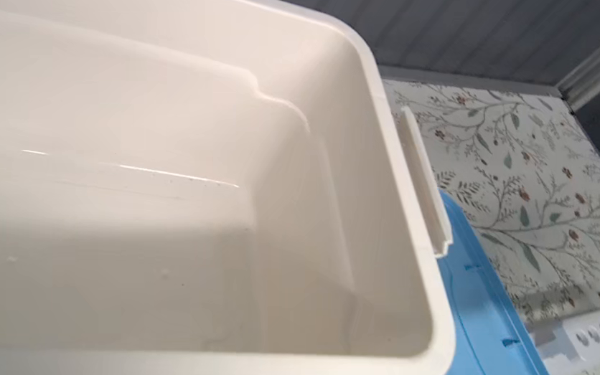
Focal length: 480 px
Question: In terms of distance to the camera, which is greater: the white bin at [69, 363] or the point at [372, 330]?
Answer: point at [372, 330]

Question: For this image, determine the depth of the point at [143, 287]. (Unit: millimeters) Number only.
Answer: 357

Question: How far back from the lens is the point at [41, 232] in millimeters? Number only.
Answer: 343

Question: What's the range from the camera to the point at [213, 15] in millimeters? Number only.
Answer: 316

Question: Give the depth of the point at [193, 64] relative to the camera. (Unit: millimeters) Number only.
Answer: 343

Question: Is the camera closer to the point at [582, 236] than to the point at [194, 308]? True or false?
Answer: false

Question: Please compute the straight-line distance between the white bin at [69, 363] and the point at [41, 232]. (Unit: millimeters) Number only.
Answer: 218

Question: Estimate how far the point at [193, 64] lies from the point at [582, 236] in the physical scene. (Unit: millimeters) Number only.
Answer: 551

